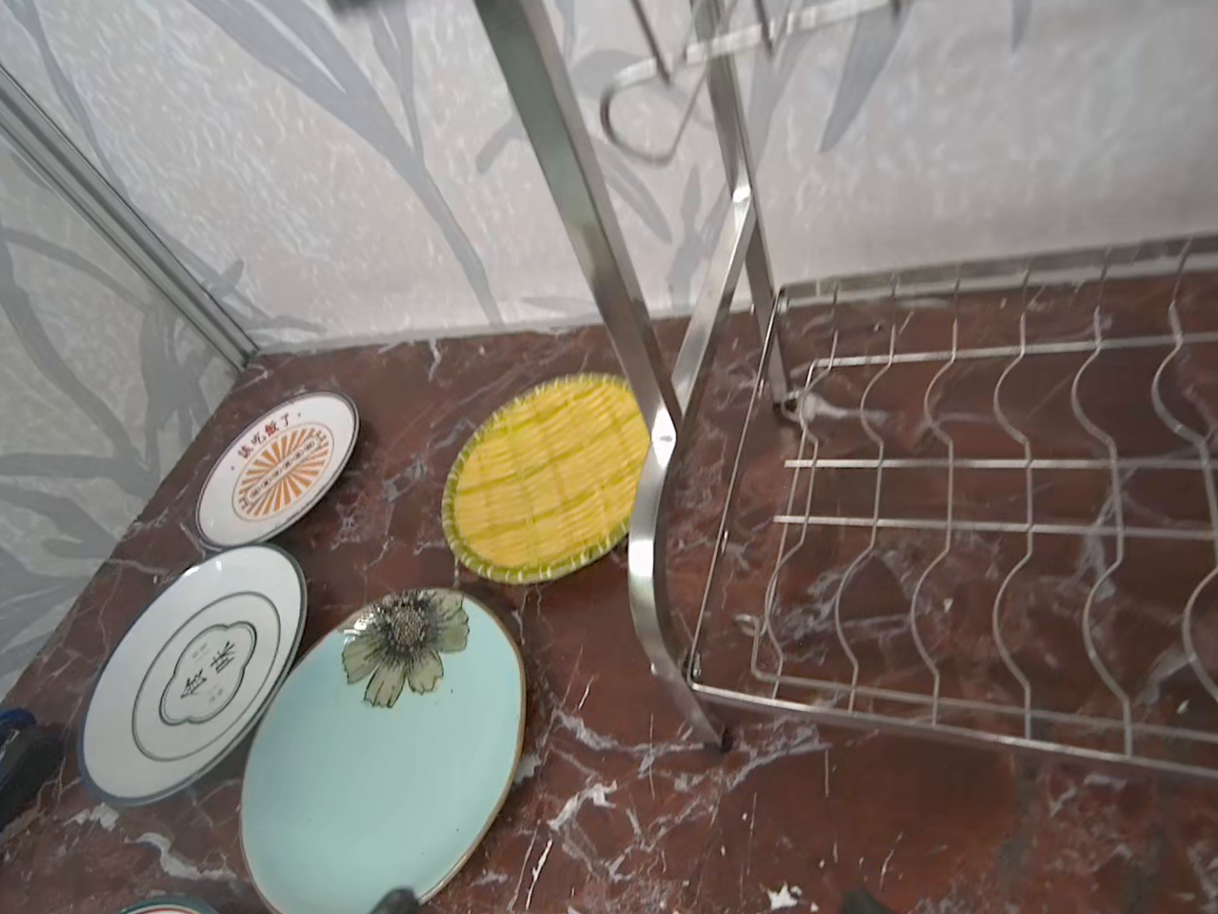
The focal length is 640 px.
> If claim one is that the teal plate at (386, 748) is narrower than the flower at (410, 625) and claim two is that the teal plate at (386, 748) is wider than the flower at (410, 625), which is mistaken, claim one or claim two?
Claim one.
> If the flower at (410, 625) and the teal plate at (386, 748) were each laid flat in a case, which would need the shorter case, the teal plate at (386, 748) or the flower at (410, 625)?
The flower.
